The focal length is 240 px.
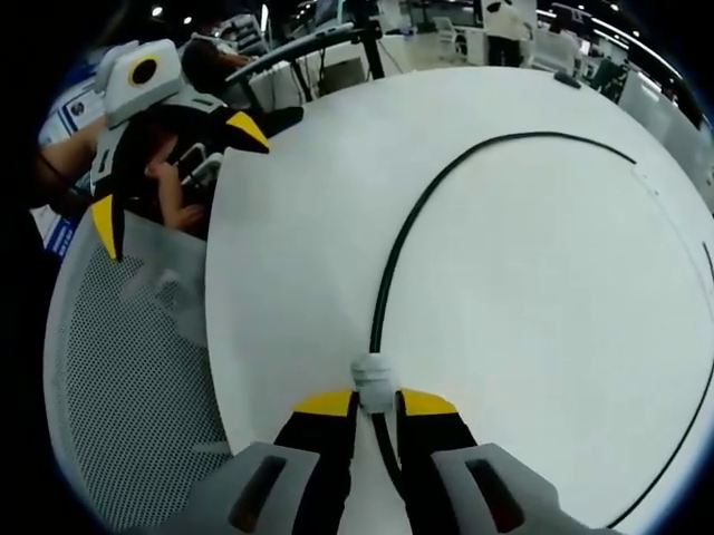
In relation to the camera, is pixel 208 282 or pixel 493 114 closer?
pixel 208 282

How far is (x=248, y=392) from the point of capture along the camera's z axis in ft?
0.459

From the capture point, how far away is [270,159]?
11.12 inches

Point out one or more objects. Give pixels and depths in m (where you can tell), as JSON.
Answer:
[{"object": "gland", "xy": [376, 379], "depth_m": 0.115}, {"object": "cable", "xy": [407, 224]}]

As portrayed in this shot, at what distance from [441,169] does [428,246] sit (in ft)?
0.298

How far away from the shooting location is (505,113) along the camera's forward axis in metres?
0.241

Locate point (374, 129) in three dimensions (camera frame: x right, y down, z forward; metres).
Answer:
(0.009, -0.187, 0.260)

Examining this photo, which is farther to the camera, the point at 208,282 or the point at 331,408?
the point at 208,282

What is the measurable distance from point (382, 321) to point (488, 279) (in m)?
0.076

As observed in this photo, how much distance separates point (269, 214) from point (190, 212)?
18.70 inches

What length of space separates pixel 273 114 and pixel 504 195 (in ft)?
1.293

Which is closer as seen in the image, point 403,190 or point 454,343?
point 454,343

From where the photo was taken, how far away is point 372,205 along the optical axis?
19.4 cm

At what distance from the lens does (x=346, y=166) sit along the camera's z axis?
0.755 ft

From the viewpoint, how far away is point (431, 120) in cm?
24.9

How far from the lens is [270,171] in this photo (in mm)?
266

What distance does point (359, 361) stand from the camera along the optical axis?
0.124 metres

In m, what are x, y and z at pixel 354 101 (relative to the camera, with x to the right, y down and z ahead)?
(-0.023, -0.303, 0.328)
